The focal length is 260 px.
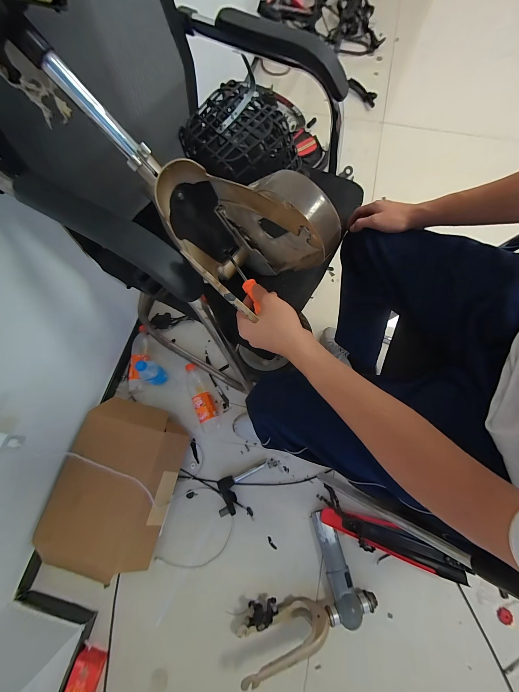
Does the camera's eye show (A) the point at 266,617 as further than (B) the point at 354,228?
Yes

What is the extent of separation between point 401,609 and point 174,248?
1.06m

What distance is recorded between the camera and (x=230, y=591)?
72.2 centimetres

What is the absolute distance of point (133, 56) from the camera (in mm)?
476

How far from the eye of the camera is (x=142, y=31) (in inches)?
18.09

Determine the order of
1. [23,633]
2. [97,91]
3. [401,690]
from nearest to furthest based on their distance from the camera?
[97,91]
[23,633]
[401,690]

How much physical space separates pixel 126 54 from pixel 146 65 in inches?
1.42

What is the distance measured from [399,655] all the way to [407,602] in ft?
0.43

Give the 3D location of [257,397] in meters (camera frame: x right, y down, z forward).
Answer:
(-0.003, 0.085, 0.424)

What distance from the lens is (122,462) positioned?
747mm

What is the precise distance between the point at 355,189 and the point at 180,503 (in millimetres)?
972

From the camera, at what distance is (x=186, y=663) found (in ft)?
2.34

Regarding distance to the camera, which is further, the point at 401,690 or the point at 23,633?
the point at 401,690

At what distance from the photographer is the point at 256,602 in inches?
26.37

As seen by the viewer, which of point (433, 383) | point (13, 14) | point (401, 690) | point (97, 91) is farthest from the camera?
point (401, 690)

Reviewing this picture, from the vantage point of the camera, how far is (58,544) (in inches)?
25.19

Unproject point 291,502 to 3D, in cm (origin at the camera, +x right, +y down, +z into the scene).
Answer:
(9.6, 47.1, 77.3)

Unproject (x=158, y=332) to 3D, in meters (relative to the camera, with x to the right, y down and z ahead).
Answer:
(-0.377, -0.049, 0.960)

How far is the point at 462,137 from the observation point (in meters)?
1.37

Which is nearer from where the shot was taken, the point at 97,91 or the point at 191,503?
the point at 97,91

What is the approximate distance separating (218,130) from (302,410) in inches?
20.84

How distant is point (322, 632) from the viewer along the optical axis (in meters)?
0.62

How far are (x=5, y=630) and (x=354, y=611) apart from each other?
0.83 metres
